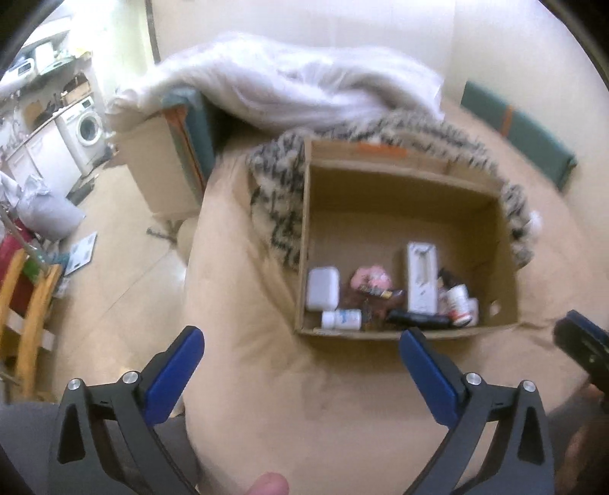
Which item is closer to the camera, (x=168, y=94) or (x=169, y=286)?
(x=168, y=94)

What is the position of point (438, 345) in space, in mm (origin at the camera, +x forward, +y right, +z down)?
(264, 185, 117)

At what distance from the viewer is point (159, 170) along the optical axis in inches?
26.97

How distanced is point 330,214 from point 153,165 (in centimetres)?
70.8

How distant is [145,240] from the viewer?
0.997m

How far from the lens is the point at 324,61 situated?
1.892 ft

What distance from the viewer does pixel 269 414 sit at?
22.3cm

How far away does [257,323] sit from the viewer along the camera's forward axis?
29.1cm

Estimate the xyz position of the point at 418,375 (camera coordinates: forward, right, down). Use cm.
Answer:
(8.3, 5.0, 5.0)

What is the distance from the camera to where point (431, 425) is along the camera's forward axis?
202 millimetres

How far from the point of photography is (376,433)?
0.676ft

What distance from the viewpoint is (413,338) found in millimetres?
94

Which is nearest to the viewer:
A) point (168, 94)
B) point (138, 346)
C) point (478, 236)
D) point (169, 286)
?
point (478, 236)

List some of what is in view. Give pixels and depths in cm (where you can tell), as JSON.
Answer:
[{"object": "white case", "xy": [322, 288], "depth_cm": 28.6}, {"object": "washing machine", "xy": [86, 128]}, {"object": "small white bottle", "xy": [341, 319], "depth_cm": 27.3}, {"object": "open cardboard box", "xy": [400, 198], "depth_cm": 29.3}, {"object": "wooden chair", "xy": [38, 312]}]

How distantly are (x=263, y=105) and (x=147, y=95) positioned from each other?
0.328m

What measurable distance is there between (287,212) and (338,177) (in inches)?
3.89

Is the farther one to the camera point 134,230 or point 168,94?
point 134,230

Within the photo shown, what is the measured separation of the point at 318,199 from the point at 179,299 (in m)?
0.750
